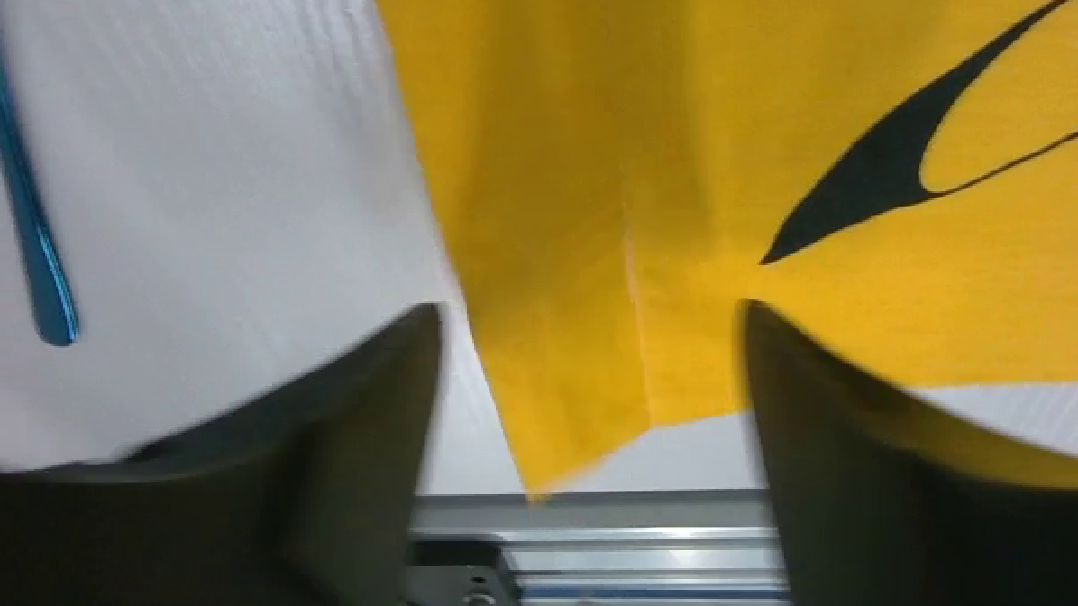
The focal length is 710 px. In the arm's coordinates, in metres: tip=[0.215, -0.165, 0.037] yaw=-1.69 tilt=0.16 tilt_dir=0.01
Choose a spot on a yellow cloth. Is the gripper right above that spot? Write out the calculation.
Yellow cloth: pixel (657, 2)
Where the gripper would land: (591, 240)
Error right in the image ≈ 0.012 m
Error up in the image ≈ 0.060 m
Image right, in the arm's axes = (cos(yaw), sin(yaw)) = (cos(-1.69), sin(-1.69)) = (-0.119, -0.993)
Image up, in the arm's axes = (-sin(yaw), cos(yaw)) = (0.993, -0.119)
Move = error right × image right + error up × image up = 0.012 × (-0.119, -0.993) + 0.060 × (0.993, -0.119) = (0.058, -0.019) m
Goal = tip + move = (0.215, -0.165) + (0.058, -0.019) = (0.273, -0.184) m
Distance to move = √(0.058² + (-0.019)²) = 0.061 m
Lined up (within 0.02 m)? 0.061 ≥ 0.02, so no
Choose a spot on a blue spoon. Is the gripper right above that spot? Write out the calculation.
Blue spoon: pixel (56, 318)
Where the gripper would land: (591, 240)
Error right in the image ≈ -0.155 m
Error up in the image ≈ -0.036 m
Image right, in the arm's axes = (cos(yaw), sin(yaw)) = (cos(-1.69), sin(-1.69)) = (-0.119, -0.993)
Image up, in the arm's axes = (-sin(yaw), cos(yaw)) = (0.993, -0.119)
Move = error right × image right + error up × image up = -0.155 × (-0.119, -0.993) + (-0.036) × (0.993, -0.119) = (-0.017, 0.158) m
Goal = tip + move = (0.215, -0.165) + (-0.017, 0.158) = (0.198, -0.007) m
Distance to move = √((-0.017)² + 0.158²) = 0.159 m
Lined up (within 0.02 m)? 0.159 ≥ 0.02, so no
